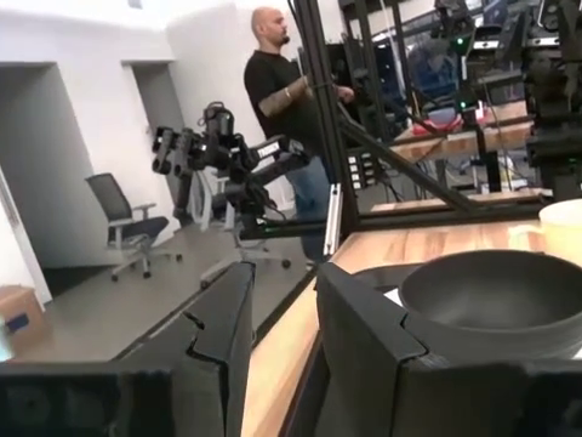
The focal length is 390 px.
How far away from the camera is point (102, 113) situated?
4.053 m

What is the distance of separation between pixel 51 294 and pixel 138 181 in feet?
4.897

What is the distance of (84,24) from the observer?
394.2 centimetres

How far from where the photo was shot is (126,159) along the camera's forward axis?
4253mm

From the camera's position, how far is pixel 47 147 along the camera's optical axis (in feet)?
12.677

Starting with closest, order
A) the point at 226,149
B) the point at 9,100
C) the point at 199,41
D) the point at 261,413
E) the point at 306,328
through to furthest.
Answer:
1. the point at 261,413
2. the point at 306,328
3. the point at 226,149
4. the point at 9,100
5. the point at 199,41

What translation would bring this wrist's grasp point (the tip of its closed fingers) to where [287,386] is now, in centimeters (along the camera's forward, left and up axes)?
(29.4, 0.4, -15.3)

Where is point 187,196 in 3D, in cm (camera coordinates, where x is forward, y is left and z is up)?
(81.1, 21.8, 4.7)

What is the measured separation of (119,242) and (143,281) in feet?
2.010

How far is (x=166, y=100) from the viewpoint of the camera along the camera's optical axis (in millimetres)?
4871

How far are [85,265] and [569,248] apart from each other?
452.9 centimetres

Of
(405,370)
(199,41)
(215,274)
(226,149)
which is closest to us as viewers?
(405,370)

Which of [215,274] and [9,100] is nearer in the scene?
[215,274]

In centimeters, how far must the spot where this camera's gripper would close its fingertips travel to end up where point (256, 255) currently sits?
322.2

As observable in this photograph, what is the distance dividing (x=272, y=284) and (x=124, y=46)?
11.155ft

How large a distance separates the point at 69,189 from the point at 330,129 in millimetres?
3988

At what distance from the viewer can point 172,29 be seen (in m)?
4.687

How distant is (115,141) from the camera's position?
415.6 centimetres

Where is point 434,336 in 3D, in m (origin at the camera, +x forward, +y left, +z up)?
(0.069, -0.024, -0.020)

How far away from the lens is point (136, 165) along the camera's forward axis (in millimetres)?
4354

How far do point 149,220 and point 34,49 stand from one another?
1.956 meters

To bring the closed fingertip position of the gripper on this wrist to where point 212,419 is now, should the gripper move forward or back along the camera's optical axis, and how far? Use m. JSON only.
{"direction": "back", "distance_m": 0.061}

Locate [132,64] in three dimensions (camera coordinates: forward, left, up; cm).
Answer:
(445.7, 185.9, 180.3)

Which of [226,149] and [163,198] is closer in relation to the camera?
[226,149]

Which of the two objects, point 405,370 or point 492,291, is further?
point 492,291

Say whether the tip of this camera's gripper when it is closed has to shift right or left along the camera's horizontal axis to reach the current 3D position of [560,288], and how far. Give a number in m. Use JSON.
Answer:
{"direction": "right", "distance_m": 0.227}

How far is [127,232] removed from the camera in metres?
3.940
